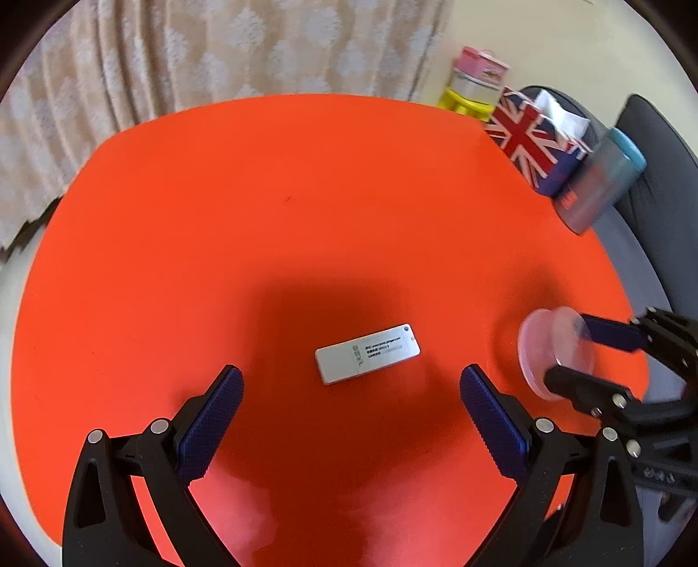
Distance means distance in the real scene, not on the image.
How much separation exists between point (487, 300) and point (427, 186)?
4.85 inches

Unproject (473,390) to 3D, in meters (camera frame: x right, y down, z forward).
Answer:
(0.049, 0.039, 0.097)

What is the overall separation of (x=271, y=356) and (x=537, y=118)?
414 millimetres

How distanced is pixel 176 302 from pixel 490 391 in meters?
0.177

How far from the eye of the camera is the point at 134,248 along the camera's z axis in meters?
0.156

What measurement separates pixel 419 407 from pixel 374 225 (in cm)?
13.3

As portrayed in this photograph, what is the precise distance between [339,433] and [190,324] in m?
0.108

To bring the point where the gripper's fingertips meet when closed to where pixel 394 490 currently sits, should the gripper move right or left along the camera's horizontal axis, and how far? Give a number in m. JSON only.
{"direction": "right", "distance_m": 0.023}

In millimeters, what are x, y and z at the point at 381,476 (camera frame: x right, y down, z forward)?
(16, 97, 120)

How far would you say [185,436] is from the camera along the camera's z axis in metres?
0.062

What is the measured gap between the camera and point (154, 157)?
0.679ft

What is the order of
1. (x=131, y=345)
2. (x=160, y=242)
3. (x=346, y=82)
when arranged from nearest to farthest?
(x=131, y=345) < (x=160, y=242) < (x=346, y=82)

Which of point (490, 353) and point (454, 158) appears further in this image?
point (454, 158)

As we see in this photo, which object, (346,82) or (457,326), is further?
(346,82)

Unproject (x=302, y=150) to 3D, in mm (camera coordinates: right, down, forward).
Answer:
(-49, -143, 233)

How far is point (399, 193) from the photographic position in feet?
0.727

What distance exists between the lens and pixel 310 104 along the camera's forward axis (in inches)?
11.35

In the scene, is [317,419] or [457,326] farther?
[457,326]

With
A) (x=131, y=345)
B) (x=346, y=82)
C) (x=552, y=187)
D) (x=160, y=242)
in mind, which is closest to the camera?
(x=131, y=345)

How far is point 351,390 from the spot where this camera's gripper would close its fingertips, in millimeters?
20

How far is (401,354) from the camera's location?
0.479ft

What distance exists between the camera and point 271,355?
142 mm

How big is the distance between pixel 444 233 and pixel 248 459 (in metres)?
0.211

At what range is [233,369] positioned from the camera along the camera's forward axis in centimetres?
10.2

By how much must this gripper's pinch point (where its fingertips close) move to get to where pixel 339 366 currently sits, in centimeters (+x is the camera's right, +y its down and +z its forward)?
(-0.6, 0.2, 0.7)

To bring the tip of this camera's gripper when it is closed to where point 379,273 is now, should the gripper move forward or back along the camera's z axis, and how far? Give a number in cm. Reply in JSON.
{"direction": "forward", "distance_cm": 4.8}

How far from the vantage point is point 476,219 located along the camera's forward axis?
0.226 metres
